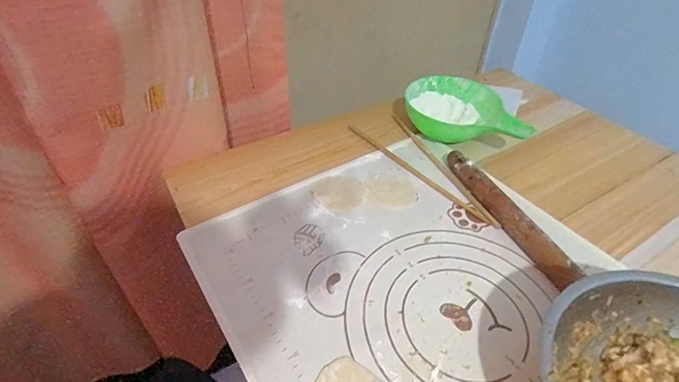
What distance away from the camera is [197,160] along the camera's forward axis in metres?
0.55

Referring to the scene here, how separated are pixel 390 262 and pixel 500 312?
4.76 inches

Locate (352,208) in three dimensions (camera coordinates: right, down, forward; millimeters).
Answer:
(17, 22, 495)

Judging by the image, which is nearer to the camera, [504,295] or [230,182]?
[504,295]

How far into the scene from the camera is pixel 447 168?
1.829ft

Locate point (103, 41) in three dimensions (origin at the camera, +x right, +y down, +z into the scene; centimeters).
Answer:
(-23.1, -14.7, 38.4)

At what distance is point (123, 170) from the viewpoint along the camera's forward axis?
1.606ft

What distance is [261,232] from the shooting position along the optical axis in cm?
46.6

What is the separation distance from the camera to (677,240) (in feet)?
1.56

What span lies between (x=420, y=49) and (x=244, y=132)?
0.65 meters

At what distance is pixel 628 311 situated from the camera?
355 millimetres

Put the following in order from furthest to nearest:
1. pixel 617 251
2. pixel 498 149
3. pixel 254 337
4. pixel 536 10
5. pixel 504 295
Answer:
pixel 536 10 → pixel 498 149 → pixel 617 251 → pixel 504 295 → pixel 254 337

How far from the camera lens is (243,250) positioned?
1.449 feet

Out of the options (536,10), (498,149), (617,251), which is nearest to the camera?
(617,251)

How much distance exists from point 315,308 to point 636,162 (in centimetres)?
54.2

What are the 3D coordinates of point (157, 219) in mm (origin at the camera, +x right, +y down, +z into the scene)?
(-263, 41, 566)

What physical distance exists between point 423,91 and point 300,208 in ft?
1.01

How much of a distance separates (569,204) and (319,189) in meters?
0.33

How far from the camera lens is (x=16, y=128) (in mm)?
459

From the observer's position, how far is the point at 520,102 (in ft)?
2.35

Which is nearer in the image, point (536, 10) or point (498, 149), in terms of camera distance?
point (498, 149)

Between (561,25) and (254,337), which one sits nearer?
(254,337)

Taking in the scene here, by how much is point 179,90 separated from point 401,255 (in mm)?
340
